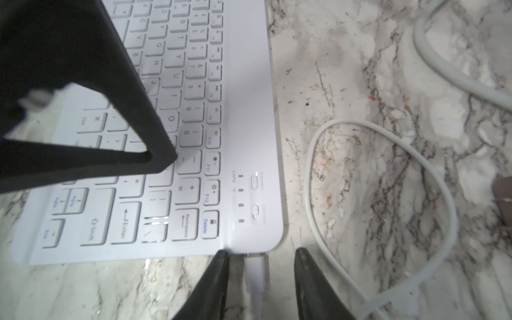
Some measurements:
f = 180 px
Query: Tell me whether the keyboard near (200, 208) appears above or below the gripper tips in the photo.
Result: above
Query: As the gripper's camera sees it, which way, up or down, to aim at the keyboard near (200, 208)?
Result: up
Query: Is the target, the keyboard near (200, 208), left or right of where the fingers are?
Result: left
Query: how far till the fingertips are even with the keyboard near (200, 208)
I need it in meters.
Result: 0.020
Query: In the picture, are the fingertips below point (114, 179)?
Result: yes
